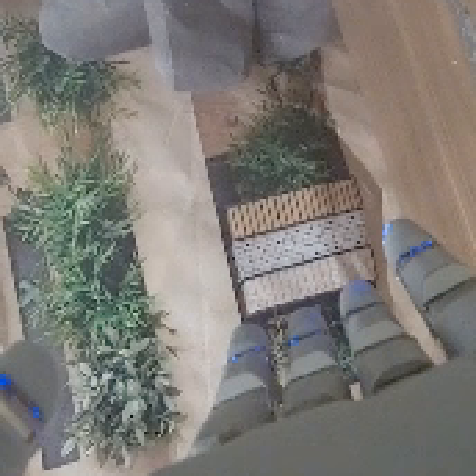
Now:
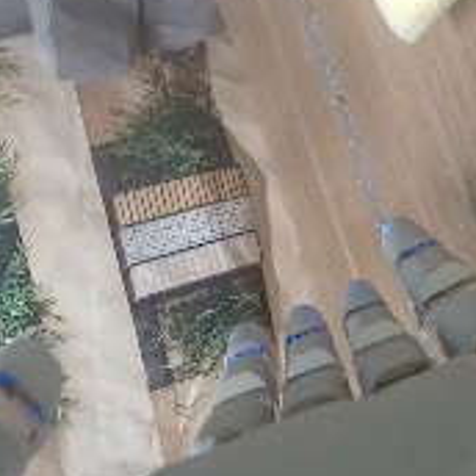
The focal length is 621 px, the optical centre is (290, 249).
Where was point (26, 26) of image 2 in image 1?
[144, 38]
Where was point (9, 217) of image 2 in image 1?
[126, 228]
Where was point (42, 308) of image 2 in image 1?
[156, 320]
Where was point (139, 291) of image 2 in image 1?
[251, 306]
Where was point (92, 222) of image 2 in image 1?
[206, 235]
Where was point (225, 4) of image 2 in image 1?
[344, 10]
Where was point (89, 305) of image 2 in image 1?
[202, 319]
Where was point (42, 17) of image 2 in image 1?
[160, 29]
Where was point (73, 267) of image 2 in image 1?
[186, 279]
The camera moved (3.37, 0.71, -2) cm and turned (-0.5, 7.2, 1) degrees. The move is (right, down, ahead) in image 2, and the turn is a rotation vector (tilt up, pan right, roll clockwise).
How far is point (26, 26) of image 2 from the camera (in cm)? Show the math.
Match in image 1: (144, 38)
Lens distortion: small, but non-square pixels can throw off triangulation
Depth by eye ≈ 55.1 cm
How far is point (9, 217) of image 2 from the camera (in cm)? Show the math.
Match in image 1: (126, 228)
Lens distortion: small
With the camera's turn undone = (126, 228) rotated by (0.5, -7.2, -1) degrees = (39, 225)
Parallax in x = 39 − 9 = 30 px
Pixels from centre = 39 − 290 = -251 px
Depth = (focal length × move right − pixels from centre × move ahead) / parallax = (621 × 3.37 − (-251) × (-2)) / 30 = (2092.77 − 502) / 30 = 1590.77 / 30 = 53.0 cm
